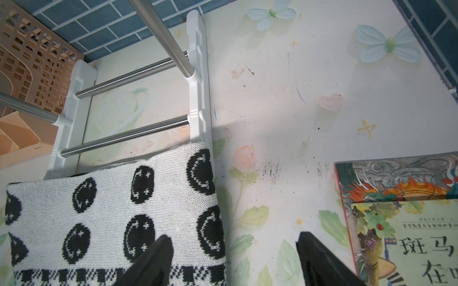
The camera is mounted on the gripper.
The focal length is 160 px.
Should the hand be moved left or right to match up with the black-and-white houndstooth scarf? Left.
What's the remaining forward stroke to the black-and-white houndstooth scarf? Around 14.4 centimeters.
